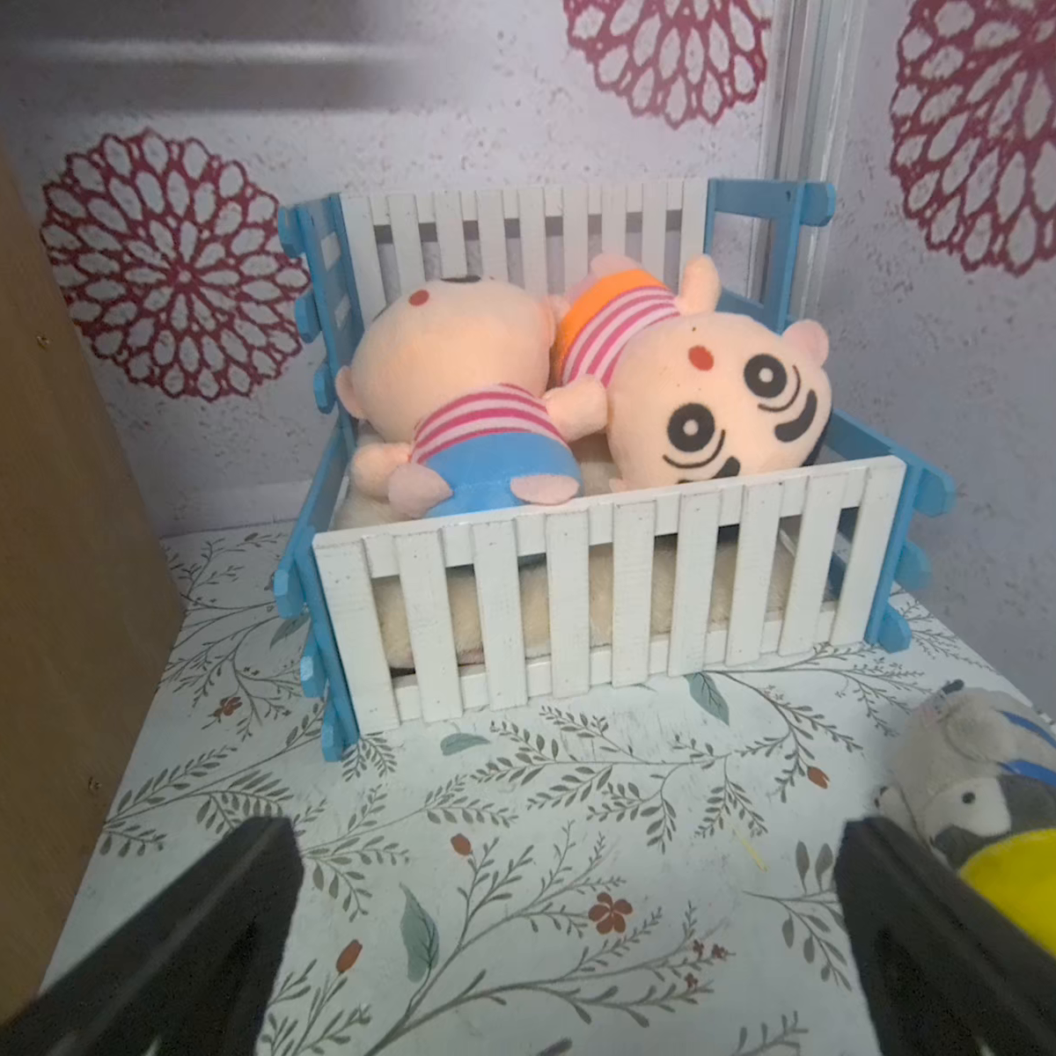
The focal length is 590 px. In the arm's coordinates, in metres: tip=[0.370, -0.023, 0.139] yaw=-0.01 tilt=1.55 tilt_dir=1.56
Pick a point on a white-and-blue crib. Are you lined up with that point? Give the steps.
White-and-blue crib: pixel (606, 586)
Where the gripper would land if lowered vertically: below the image
Gap right in the image ≈ 0.016 m
Gap up in the image ≈ 0.175 m
Image right, in the arm's axes = (cos(yaw), sin(yaw)) = (cos(-0.01), sin(-0.01)) = (1.000, -0.010)
Image up, in the arm's axes = (-sin(yaw), cos(yaw)) = (0.010, 1.000)
Move = gap right × image right + gap up × image up = 0.016 × (1.000, -0.010) + 0.175 × (0.010, 1.000) = (0.018, 0.175) m
Target = tip + move = (0.370, -0.023) + (0.018, 0.175) = (0.388, 0.152) m
Length of the move = √(0.018² + 0.175²) = 0.176 m
Lined up (within 0.02 m)? 0.176 ≥ 0.02, so no
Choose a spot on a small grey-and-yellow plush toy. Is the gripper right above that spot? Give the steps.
Small grey-and-yellow plush toy: pixel (1029, 843)
Where the gripper would land if lowered vertically: below the image
Gap right in the image ≈ 0.138 m
Gap up in the image ≈ 0.056 m
Image right, in the arm's axes = (cos(yaw), sin(yaw)) = (cos(-0.01), sin(-0.01)) = (1.000, -0.010)
Image up, in the arm's axes = (-sin(yaw), cos(yaw)) = (0.010, 1.000)
Move = gap right × image right + gap up × image up = 0.138 × (1.000, -0.010) + 0.056 × (0.010, 1.000) = (0.139, 0.055) m
Target = tip + move = (0.370, -0.023) + (0.139, 0.055) = (0.509, 0.032) m
Length of the move = √(0.139² + 0.055²) = 0.149 m
Lined up (within 0.02 m)? 0.149 ≥ 0.02, so no
